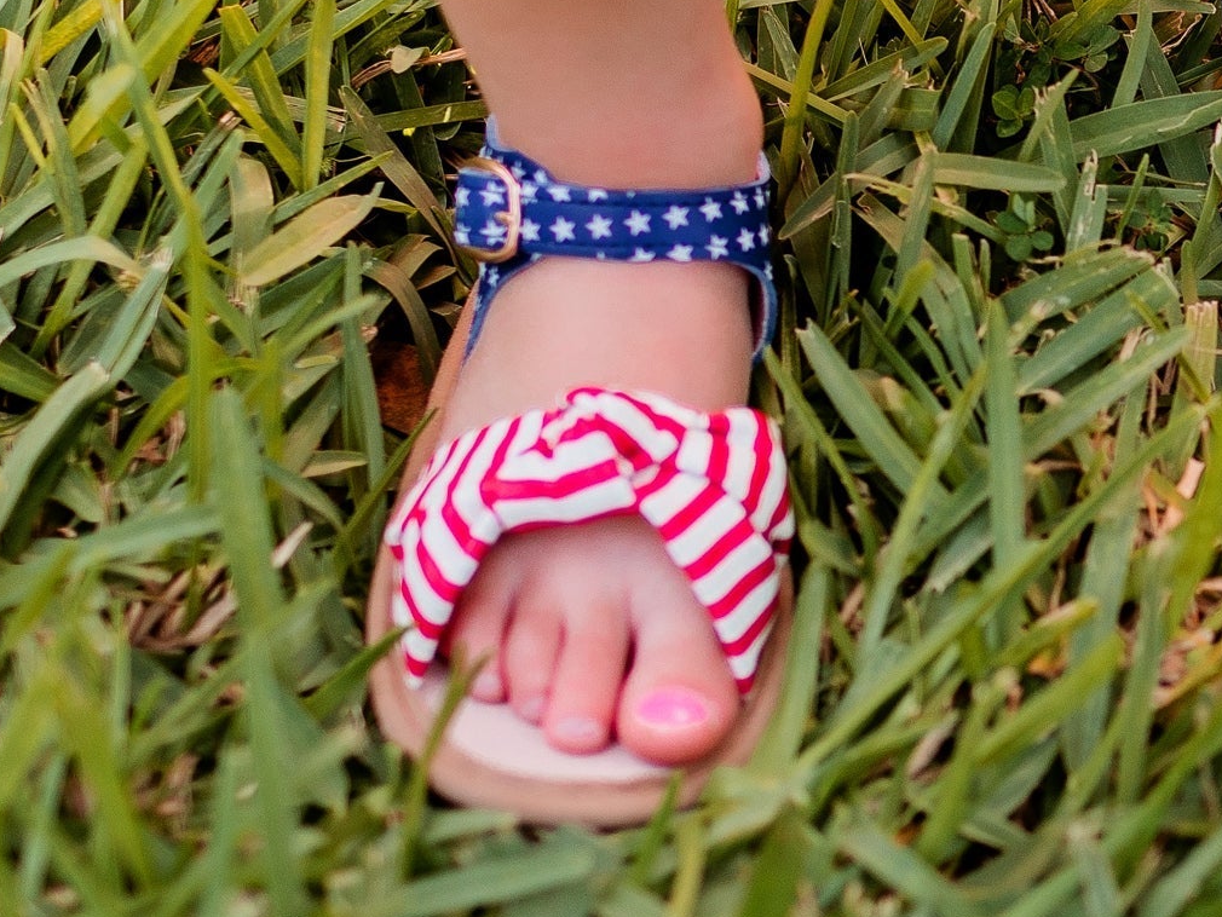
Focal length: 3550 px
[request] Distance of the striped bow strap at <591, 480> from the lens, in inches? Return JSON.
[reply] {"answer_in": 24.8}
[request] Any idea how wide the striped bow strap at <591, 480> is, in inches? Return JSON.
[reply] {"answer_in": 2.8}
